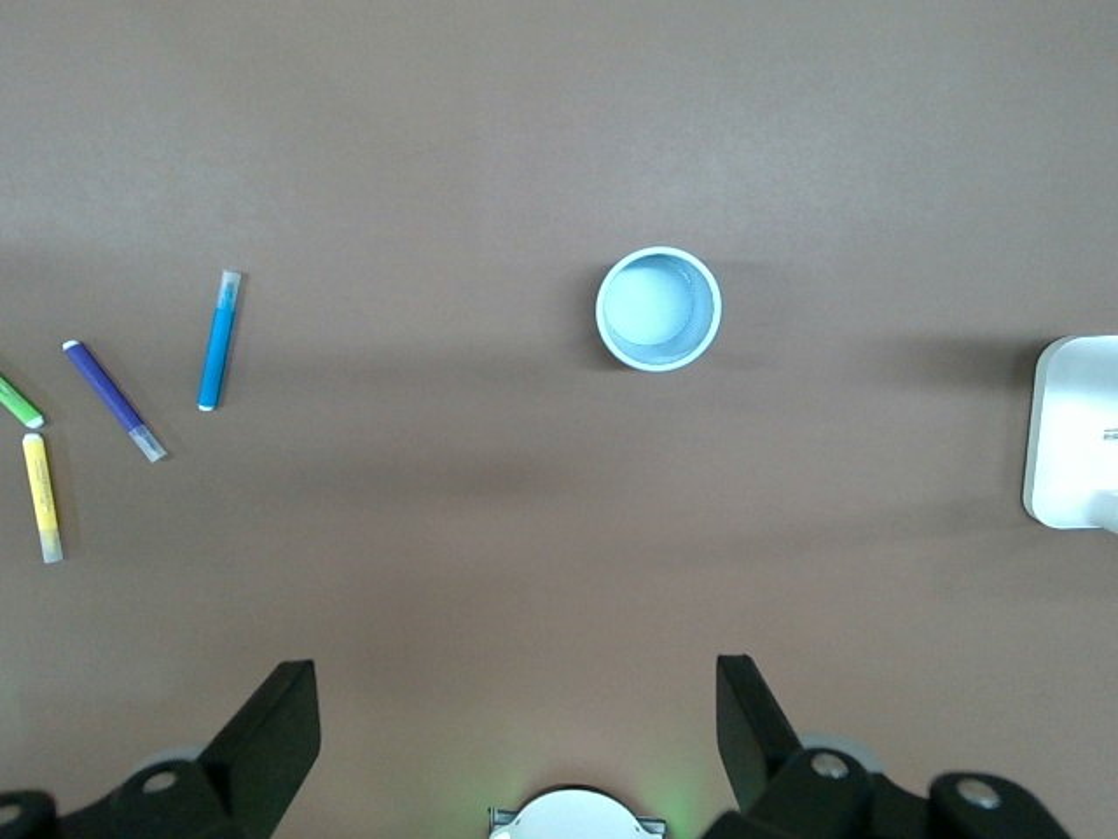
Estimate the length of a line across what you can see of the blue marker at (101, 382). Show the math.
Actual size ≈ 13.4 cm
Endpoints: (68, 340), (160, 459)
Apparent size = sqrt((160 - 68)^2 + (459 - 340)^2) = 150 px
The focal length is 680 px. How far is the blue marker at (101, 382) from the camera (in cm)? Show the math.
Distance = focal length * actual size / apparent size = 680 * 13.4 / 150 = 60.7 cm
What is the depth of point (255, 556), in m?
0.67
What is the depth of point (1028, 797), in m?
0.10
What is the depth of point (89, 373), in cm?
61.9
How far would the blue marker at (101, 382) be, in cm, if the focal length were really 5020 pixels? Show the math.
Distance = focal length * actual size / apparent size = 5020 * 13.4 / 150 = 448.5 cm
